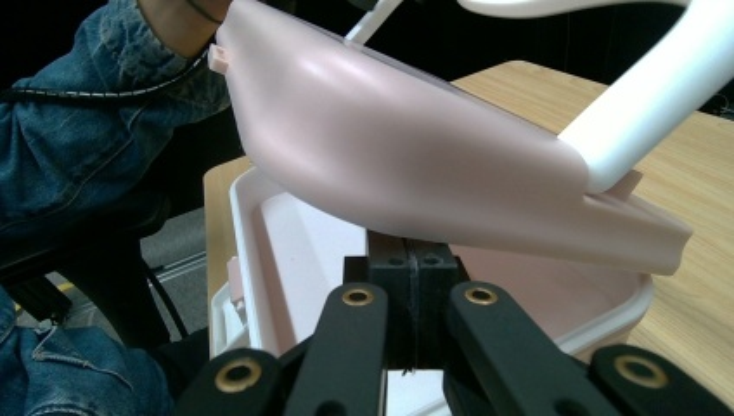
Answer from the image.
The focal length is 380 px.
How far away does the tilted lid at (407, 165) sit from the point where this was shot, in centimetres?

roughly 7.6 cm

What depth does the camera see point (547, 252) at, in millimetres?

roughly 102 mm

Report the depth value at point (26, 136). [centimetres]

roughly 31.0 cm

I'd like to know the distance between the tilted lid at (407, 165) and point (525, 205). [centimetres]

roughly 3.4 cm

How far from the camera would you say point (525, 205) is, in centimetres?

roughly 9.0 cm

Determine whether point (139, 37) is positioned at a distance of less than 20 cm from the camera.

no

